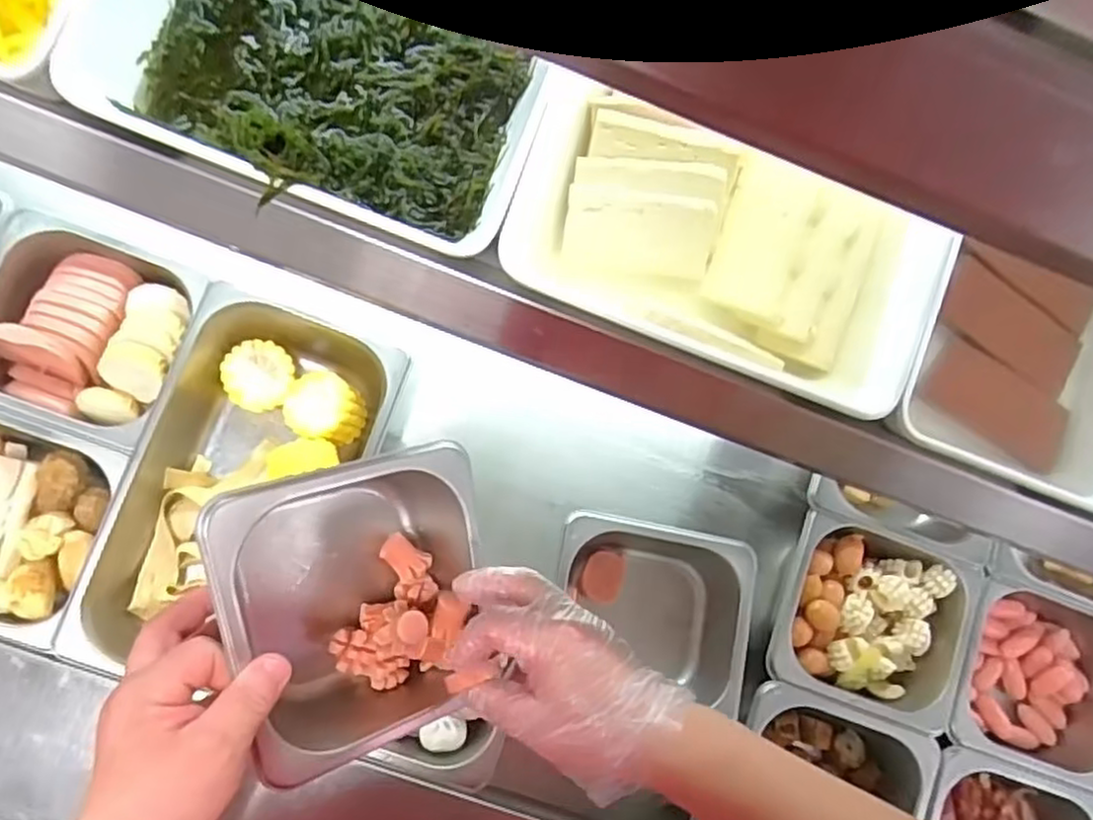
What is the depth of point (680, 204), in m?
0.338
